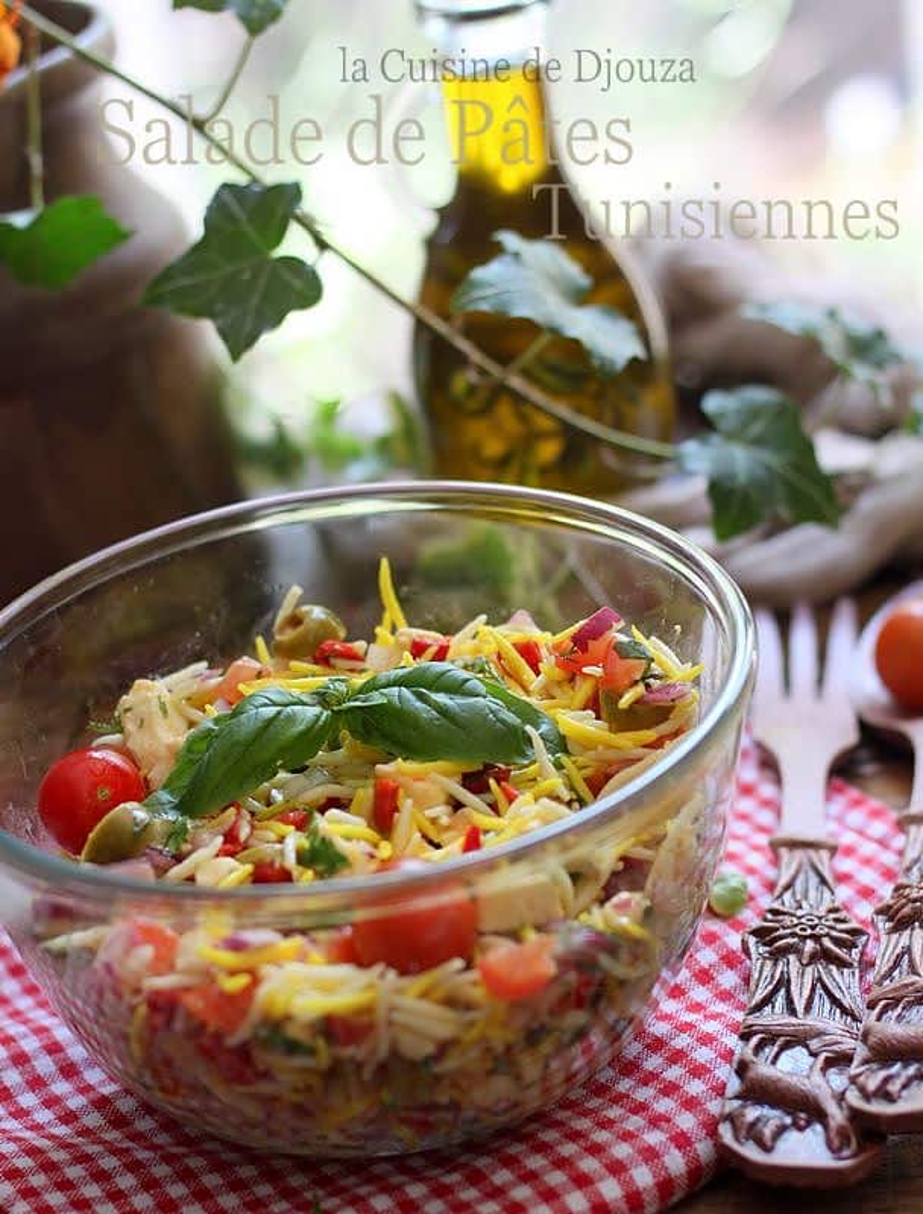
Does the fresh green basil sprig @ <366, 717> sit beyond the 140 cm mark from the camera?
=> no
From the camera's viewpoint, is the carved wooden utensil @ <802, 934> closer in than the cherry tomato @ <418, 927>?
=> no
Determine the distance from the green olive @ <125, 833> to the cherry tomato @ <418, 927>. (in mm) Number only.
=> 104
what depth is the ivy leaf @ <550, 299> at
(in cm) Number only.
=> 90.2
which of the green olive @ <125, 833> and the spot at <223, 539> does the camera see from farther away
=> spot at <223, 539>
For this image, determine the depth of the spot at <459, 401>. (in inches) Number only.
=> 39.5
